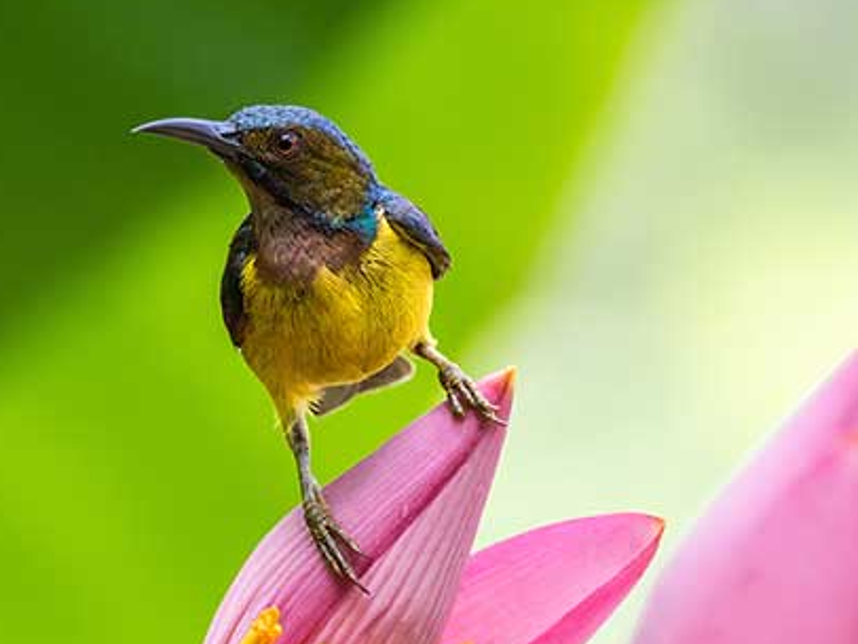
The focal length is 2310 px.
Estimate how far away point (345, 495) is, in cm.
39.0
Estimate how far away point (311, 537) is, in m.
0.39
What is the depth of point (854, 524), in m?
0.28
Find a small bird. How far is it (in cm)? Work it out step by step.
Position in the image: (324, 279)
Edges: (277, 106), (362, 588)
Span in the image = sqrt((362 - 277)^2 + (588 - 106)^2) = 489 px
Actual span: about 7.9 cm
Distance = focal length * actual span / span in the image = 2310 * 7.9 / 489 = 37.3 cm
